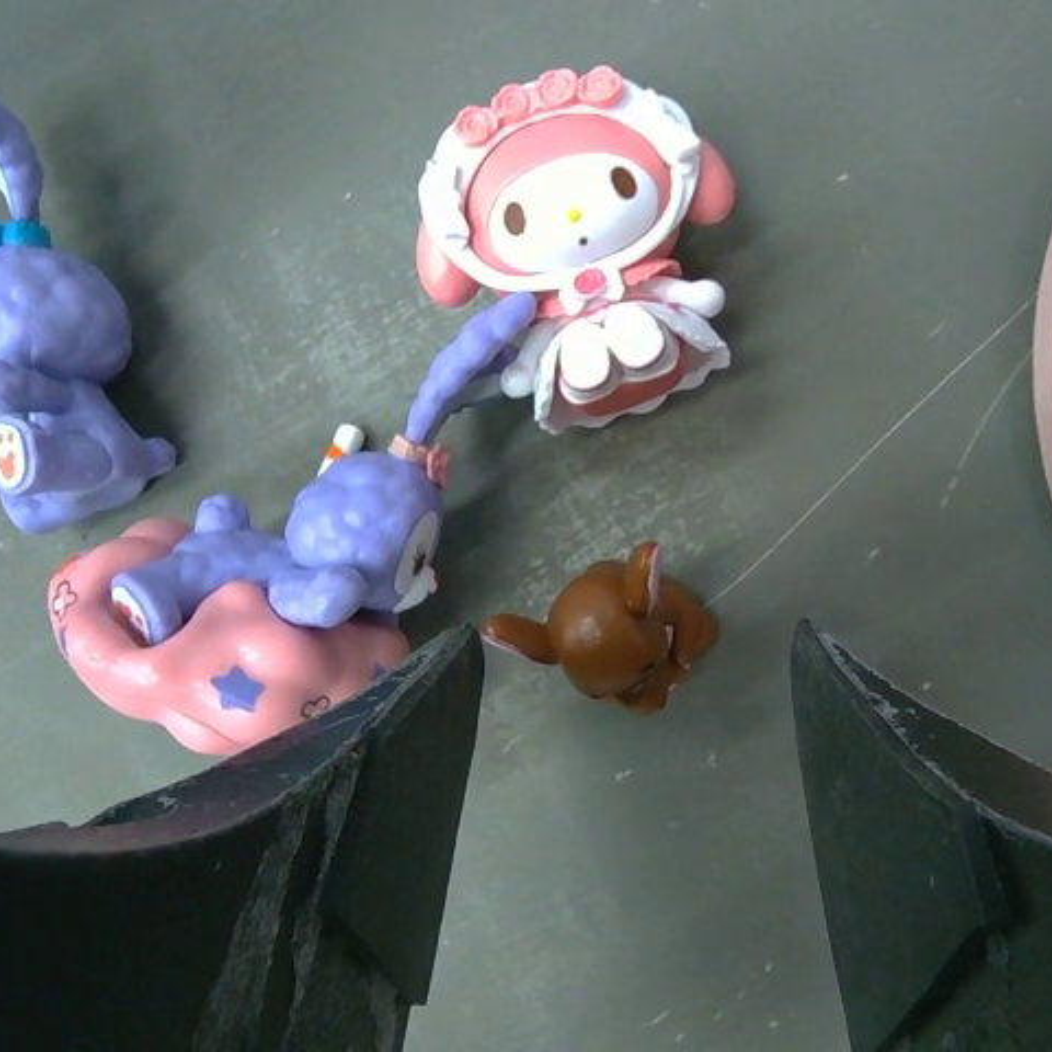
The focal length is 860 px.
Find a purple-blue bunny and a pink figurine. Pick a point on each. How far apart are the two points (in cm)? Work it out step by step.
Purple-blue bunny: pixel (358, 542), depth ≈ 14.4 cm
Pink figurine: pixel (562, 187), depth ≈ 14.5 cm
Difference across the image ≈ 6.9 cm
Depth difference = 14.5 - 14.4 = 0.1 cm
Total distance = √(difference across the image² + depth difference²) = √(6.9² + 0.1²) = 6.9 cm
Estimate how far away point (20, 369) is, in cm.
16.3
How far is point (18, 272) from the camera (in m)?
0.17
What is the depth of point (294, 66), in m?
0.19
